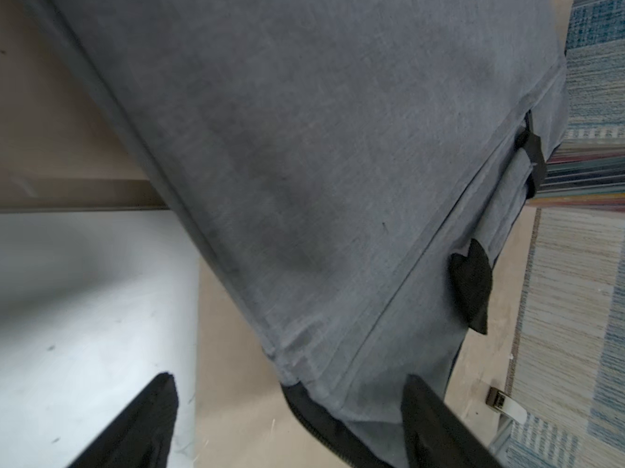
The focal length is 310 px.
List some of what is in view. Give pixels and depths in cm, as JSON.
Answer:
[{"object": "grey laptop bag", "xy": [318, 136], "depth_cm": 11.6}, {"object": "silver laptop", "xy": [4, 330], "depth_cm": 9.8}]

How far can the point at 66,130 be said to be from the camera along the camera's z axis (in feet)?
0.34

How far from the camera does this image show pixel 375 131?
0.14 meters

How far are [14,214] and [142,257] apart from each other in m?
0.04

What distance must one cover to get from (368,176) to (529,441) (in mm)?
765

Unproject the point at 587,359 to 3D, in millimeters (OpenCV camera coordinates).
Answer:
(481, 205, 590)

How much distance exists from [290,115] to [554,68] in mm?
356

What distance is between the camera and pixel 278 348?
0.13m

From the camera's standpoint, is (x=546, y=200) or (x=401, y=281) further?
(x=546, y=200)

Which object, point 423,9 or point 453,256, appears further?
point 453,256

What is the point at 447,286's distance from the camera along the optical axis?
8.54 inches

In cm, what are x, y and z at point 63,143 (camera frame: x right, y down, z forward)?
(-8.9, -3.0, 10.5)

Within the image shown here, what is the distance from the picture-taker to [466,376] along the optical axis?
0.43 metres

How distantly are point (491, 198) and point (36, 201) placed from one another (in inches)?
10.92

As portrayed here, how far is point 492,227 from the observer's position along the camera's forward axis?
24.4cm

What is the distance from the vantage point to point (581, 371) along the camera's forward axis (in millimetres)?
595

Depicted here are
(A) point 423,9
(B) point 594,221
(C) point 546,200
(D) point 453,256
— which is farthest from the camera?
(B) point 594,221

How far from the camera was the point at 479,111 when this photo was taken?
0.664 ft
